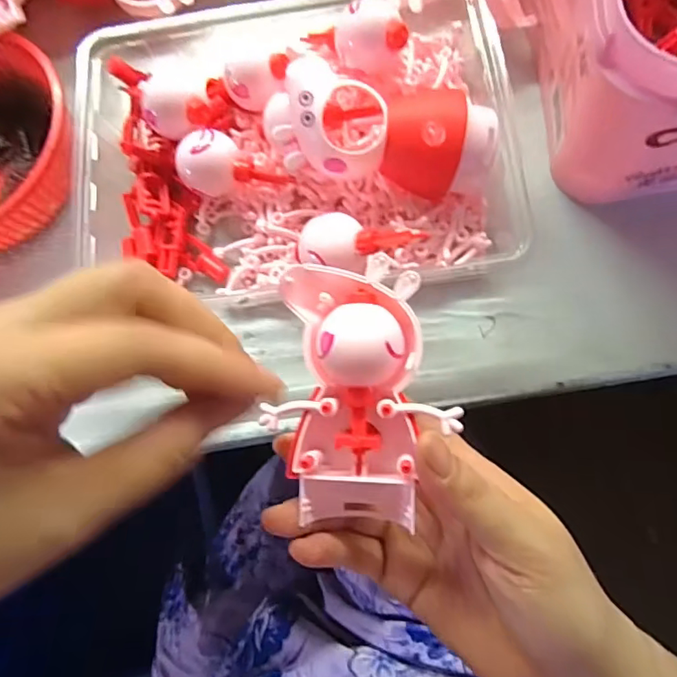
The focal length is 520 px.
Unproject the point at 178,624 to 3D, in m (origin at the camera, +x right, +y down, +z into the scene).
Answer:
(-0.141, 0.251, 0.468)

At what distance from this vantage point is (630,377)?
258 millimetres

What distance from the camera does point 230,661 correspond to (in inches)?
16.23

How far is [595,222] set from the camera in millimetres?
273

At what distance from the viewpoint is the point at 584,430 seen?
32.33 inches

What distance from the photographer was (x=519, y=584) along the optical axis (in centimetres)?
18.7

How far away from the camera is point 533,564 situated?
188 millimetres

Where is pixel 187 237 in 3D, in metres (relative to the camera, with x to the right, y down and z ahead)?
(-0.084, -0.056, 0.286)

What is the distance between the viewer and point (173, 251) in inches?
11.08

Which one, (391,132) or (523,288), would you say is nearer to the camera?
(391,132)

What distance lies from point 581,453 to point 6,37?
0.86 meters

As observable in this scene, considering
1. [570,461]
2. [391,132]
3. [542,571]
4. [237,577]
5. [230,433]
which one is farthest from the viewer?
[570,461]

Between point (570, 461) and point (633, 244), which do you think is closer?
point (633, 244)

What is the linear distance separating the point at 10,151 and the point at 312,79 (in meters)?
0.21

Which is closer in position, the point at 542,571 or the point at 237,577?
the point at 542,571

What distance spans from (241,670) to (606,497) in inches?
24.47

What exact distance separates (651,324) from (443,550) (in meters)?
0.15

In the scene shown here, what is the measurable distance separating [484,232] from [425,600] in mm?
177

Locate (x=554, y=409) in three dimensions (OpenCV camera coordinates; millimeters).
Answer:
(356, 116, 854)

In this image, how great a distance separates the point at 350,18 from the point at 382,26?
0.02 m

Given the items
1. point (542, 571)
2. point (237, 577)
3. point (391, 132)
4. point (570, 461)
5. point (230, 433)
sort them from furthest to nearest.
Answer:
1. point (570, 461)
2. point (237, 577)
3. point (230, 433)
4. point (391, 132)
5. point (542, 571)

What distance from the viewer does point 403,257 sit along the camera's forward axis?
0.26 meters

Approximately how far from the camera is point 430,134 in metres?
0.23
